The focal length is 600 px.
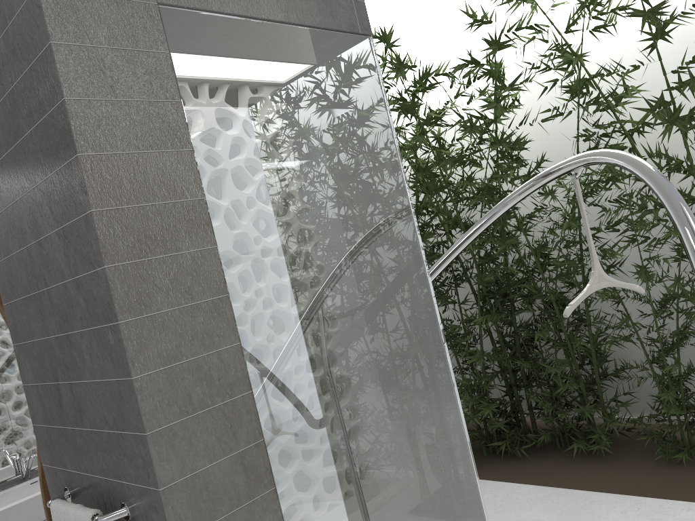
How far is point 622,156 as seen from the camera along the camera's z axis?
7.13 feet

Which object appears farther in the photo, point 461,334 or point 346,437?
point 461,334

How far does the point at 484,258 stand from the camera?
15.7 feet

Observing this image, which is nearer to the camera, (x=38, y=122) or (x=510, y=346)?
(x=38, y=122)

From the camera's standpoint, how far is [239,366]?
5.25ft

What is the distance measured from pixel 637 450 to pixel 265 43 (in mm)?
3899

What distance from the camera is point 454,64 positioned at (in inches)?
209

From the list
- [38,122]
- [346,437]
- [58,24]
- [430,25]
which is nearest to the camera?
[58,24]

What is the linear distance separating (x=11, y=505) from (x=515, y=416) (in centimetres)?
355

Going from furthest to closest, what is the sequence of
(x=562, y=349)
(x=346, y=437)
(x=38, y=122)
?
(x=562, y=349)
(x=346, y=437)
(x=38, y=122)

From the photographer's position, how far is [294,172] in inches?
73.0

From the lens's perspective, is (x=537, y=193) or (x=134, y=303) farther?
(x=537, y=193)

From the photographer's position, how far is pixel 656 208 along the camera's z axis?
3908 mm

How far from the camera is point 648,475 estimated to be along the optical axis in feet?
12.6

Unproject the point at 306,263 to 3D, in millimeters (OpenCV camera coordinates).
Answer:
(-125, 9, 1829)

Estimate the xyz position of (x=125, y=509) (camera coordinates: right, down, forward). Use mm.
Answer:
(-557, 626, 1514)

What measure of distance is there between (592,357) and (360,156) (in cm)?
314

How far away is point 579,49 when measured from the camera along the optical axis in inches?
180

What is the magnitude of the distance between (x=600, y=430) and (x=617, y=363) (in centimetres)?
75

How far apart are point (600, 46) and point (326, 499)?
4047mm

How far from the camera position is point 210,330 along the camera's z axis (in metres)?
1.56

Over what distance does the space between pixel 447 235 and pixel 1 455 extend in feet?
11.4

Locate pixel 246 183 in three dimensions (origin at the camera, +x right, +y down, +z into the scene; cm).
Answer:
(-29, -22, 172)
